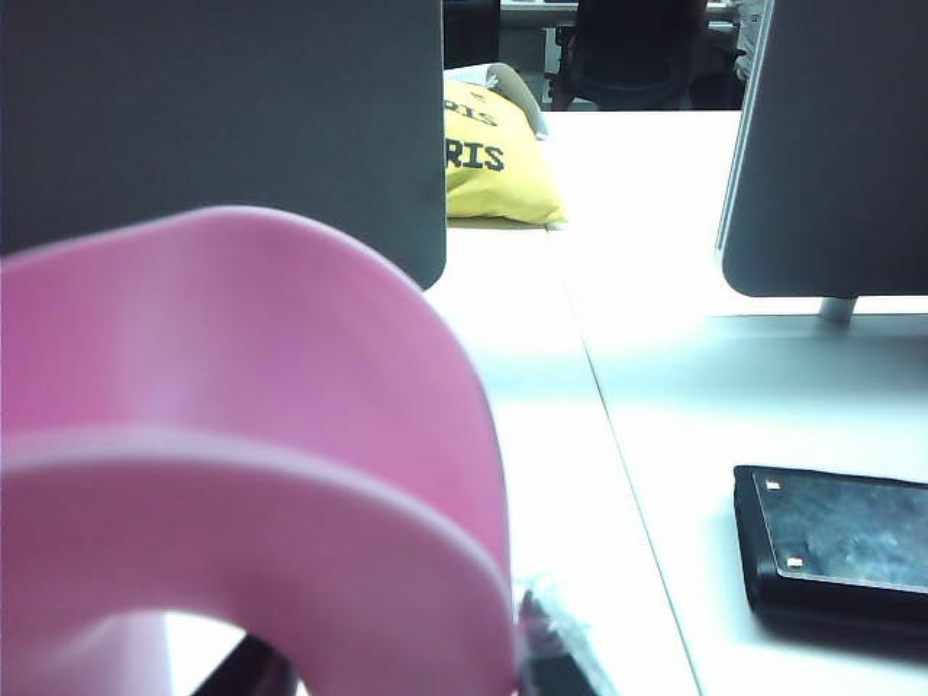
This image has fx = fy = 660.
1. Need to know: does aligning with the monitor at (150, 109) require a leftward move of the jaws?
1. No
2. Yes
2.
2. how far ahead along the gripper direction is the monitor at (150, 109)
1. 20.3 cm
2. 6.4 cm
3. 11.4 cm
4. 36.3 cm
4.
